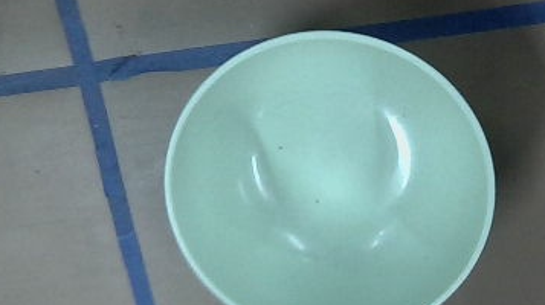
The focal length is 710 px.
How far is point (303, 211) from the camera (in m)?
0.34
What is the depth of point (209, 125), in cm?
30.3
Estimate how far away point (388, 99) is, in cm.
32.0
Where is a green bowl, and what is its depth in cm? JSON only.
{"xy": [330, 171], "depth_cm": 33.9}
